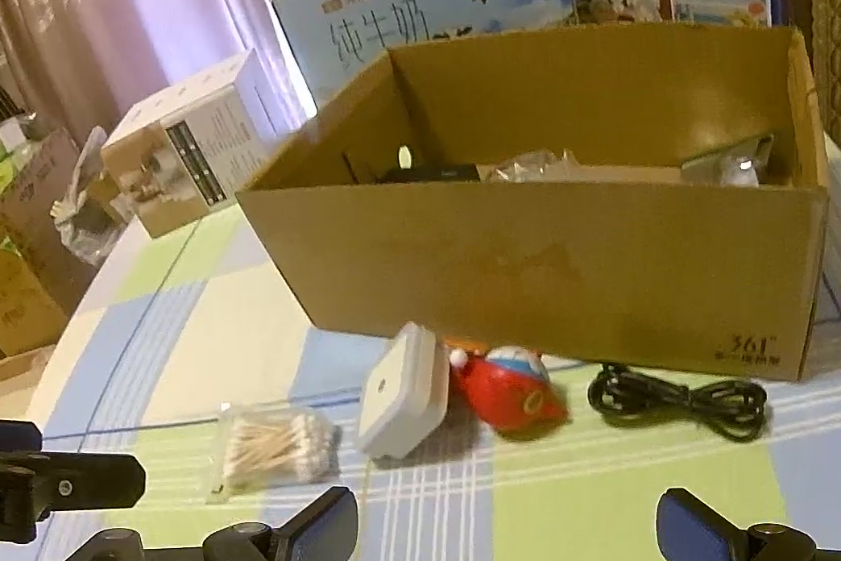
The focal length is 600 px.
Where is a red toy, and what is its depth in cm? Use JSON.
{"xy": [507, 387], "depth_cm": 31.1}
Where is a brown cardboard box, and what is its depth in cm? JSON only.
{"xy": [690, 278], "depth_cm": 28.1}
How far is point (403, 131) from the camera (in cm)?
50.8
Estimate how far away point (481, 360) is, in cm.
32.6
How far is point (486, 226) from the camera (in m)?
0.297
